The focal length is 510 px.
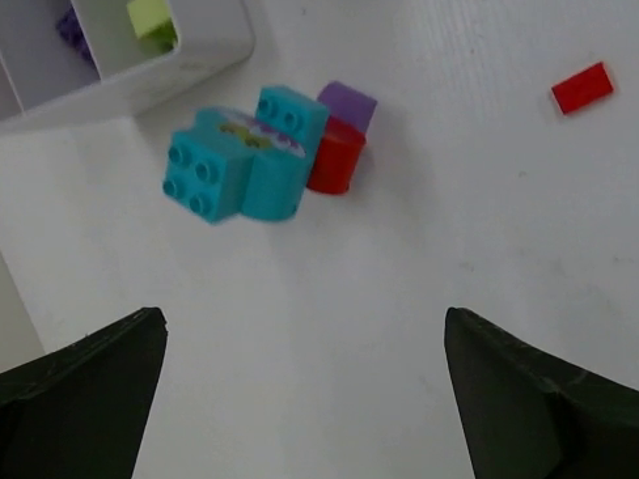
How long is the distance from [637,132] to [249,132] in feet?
0.616

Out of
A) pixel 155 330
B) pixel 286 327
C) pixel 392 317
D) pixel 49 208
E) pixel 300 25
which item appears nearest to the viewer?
pixel 155 330

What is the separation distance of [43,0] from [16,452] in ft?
1.102

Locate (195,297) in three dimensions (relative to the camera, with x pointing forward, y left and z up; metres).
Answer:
(0.445, 0.108, -0.051)

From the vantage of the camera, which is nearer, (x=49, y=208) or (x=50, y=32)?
(x=50, y=32)

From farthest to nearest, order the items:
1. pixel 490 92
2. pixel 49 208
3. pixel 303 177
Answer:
pixel 49 208 → pixel 490 92 → pixel 303 177

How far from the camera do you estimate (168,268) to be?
0.453 m

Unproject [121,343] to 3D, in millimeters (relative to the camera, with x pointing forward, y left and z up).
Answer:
(120, 47, -25)

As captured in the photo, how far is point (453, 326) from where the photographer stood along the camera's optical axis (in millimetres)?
139

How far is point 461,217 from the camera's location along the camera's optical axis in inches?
12.03

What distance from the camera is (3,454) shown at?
75 millimetres

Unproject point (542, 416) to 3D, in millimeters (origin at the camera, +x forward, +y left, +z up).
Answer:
(83, -37, -29)

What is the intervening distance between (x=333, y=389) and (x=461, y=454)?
0.344 feet

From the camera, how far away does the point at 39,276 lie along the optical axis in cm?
56.5

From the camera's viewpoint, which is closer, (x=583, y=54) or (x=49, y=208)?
(x=583, y=54)

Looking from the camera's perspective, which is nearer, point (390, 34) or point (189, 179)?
point (189, 179)

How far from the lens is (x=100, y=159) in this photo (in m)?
0.457

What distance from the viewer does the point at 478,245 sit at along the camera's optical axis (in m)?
0.305

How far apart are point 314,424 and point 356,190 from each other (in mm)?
203

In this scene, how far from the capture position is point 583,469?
7.0 cm

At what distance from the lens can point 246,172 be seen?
0.227m

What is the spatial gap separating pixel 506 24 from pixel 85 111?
265mm

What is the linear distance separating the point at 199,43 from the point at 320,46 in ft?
0.240
